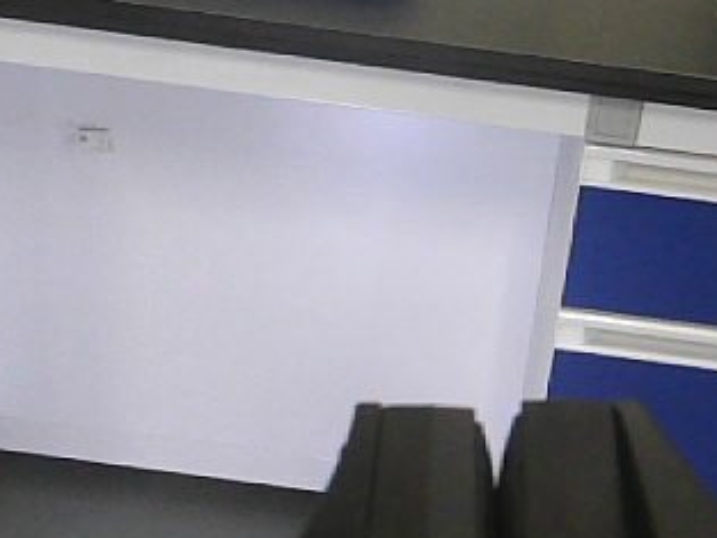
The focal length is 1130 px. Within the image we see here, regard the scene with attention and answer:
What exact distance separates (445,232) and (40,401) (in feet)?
1.870

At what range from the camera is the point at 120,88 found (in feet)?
4.141

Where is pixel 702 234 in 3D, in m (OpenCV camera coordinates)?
(0.259, -0.025, 0.836)

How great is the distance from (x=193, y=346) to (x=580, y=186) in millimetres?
691

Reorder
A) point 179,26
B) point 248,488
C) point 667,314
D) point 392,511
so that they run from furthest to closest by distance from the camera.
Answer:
point 248,488 > point 667,314 > point 179,26 > point 392,511

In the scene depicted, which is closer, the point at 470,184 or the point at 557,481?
the point at 557,481

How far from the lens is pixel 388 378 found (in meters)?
1.382

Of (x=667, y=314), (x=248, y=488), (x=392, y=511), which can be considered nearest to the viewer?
(x=392, y=511)

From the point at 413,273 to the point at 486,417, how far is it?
0.718ft

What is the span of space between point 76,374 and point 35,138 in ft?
1.028

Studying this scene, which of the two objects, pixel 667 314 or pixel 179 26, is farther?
pixel 667 314

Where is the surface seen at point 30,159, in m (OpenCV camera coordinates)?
(-0.365, -0.125, 1.319)

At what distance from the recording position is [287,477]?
1.478m

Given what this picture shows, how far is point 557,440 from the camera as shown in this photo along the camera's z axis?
10.5 cm

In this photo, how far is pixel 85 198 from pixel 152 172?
0.088m

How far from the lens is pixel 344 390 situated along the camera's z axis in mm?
1402

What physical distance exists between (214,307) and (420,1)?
1.996 feet

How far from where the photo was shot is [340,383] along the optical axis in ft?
4.583

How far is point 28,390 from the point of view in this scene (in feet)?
4.861

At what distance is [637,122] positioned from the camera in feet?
2.635

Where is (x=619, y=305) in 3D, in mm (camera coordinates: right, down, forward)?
(204, 30, 879)

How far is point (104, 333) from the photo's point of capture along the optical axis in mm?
1419

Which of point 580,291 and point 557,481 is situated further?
point 580,291
